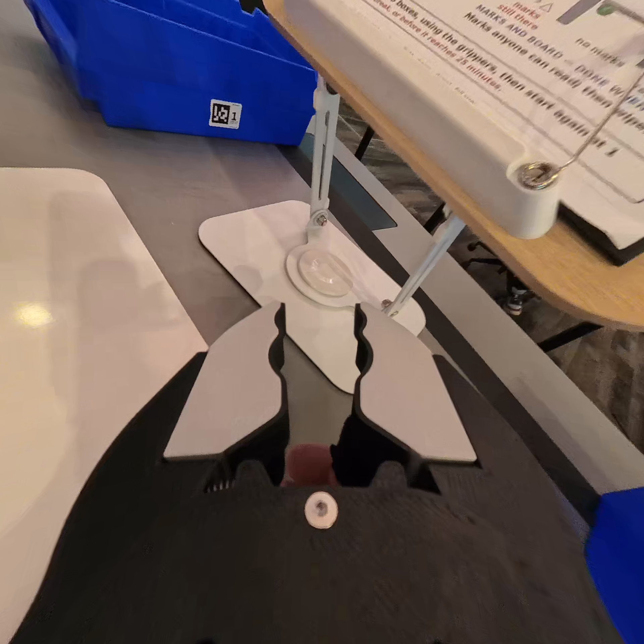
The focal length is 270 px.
The surface at [616, 396] lies at roughly 203.5 centimeters from the camera.
Going straight from the surface at [519, 8] to the surface at [556, 486] covers 35.7 centimeters.
Checking the surface at [589, 105] against the surface at [600, 360], the farther from the camera turns out to be the surface at [600, 360].
